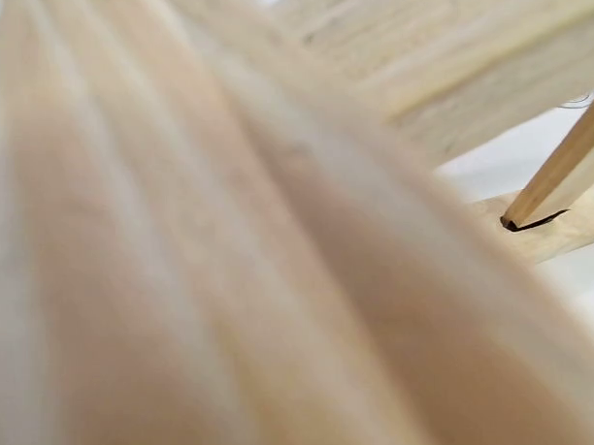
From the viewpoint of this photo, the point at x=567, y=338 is 9.9 cm away.
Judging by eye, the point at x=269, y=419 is 8.0 cm from the camera.
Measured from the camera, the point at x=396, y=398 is 9.0 cm away.
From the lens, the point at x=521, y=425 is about 8.9 cm away.
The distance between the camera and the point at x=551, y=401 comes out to 8.8 cm.
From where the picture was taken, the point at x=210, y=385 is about 9.1 cm away.
